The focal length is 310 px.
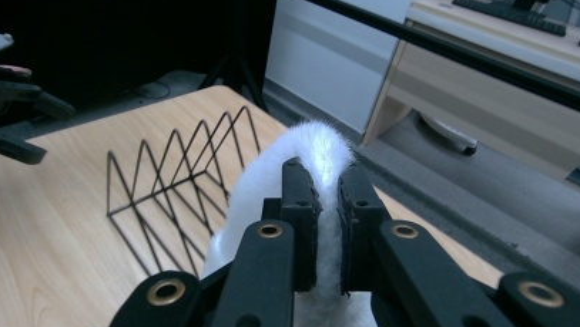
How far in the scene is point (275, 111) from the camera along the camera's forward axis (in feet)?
6.116

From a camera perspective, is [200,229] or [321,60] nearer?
[200,229]

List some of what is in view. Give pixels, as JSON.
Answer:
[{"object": "soft white knit", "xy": [319, 151]}]

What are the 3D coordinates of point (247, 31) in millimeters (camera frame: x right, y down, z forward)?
(-214, -664, 1552)

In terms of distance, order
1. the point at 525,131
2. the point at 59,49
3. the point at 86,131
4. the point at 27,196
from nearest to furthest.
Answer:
the point at 27,196, the point at 86,131, the point at 525,131, the point at 59,49

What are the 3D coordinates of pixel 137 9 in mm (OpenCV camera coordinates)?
(-700, -712, 1416)

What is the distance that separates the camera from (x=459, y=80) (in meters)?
1.240

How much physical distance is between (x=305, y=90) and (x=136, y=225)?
1.485 m

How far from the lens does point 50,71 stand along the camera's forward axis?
1297 mm

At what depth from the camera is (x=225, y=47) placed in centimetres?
157.9

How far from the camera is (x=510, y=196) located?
153.4 cm

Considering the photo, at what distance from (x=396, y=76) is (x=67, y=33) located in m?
1.417

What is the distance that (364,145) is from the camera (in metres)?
1.682

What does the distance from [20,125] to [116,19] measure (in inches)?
25.76

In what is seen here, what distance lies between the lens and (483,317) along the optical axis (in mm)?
46

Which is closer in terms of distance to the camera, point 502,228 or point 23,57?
point 23,57

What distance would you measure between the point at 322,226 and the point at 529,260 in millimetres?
1558

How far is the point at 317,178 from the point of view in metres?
0.103
